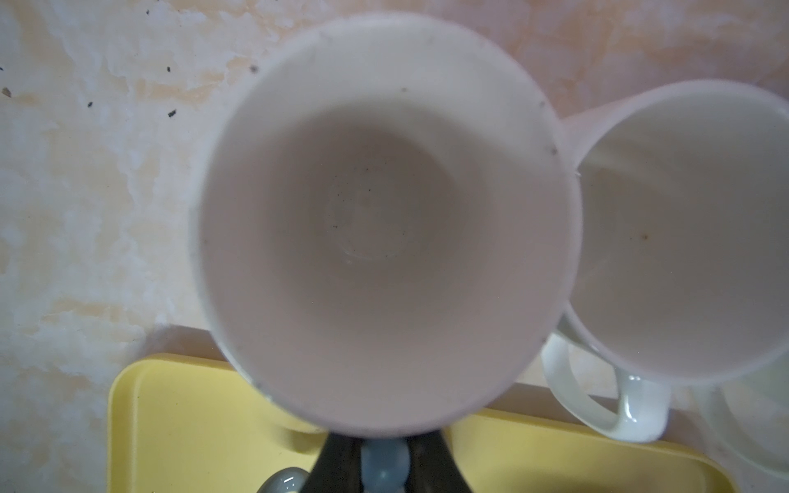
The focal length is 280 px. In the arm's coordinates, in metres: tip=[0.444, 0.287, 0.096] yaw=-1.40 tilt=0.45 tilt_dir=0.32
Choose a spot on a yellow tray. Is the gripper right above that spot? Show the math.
Yellow tray: at (193, 438)
Where the gripper would land: (386, 394)
Gap right in the image ≈ -0.138 m
Gap up in the image ≈ -0.081 m
Image right, in the arm's axes = (cos(yaw), sin(yaw)) = (cos(-1.40), sin(-1.40)) = (0.170, -0.985)
Image up, in the arm's axes = (-sin(yaw), cos(yaw)) = (0.985, 0.170)
Move = gap right * image right + gap up * image up = -0.138 * (0.170, -0.985) + (-0.081) * (0.985, 0.170) = (-0.103, 0.122) m
New position = tip + move = (0.444, 0.287) + (-0.103, 0.122) = (0.341, 0.409) m
Distance to move = sqrt((-0.103)^2 + 0.122^2) = 0.160 m
Lined up (within 0.02 m)? 0.160 >= 0.02, so no
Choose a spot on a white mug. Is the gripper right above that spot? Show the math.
White mug: at (678, 309)
Where the gripper would land: (386, 394)
Gap right in the image ≈ 0.104 m
Gap up in the image ≈ 0.028 m
Image right, in the arm's axes = (cos(yaw), sin(yaw)) = (cos(-1.40), sin(-1.40)) = (0.170, -0.985)
Image up, in the arm's axes = (-sin(yaw), cos(yaw)) = (0.985, 0.170)
Move = gap right * image right + gap up * image up = 0.104 * (0.170, -0.985) + 0.028 * (0.985, 0.170) = (0.045, -0.098) m
New position = tip + move = (0.444, 0.287) + (0.045, -0.098) = (0.489, 0.189) m
Distance to move = sqrt(0.045^2 + (-0.098)^2) = 0.108 m
Lined up (within 0.02 m)? 0.108 >= 0.02, so no
